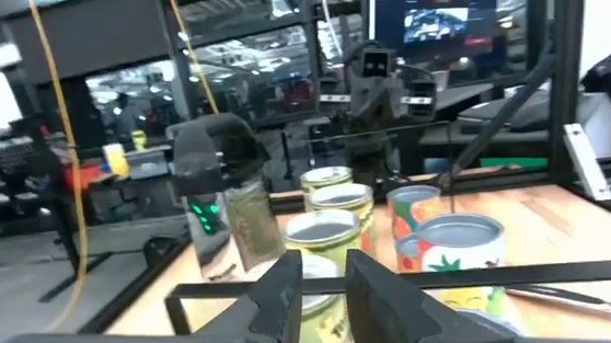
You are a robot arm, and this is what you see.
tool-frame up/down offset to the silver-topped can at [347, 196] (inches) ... 2.6 down
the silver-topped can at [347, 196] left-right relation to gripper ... right
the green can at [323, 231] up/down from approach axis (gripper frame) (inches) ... 2.7 down
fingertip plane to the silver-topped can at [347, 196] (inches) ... 9.8
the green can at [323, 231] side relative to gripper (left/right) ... right
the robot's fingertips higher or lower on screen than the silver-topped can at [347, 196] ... lower
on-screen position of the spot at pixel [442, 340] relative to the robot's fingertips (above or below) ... below
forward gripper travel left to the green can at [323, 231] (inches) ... 6.7
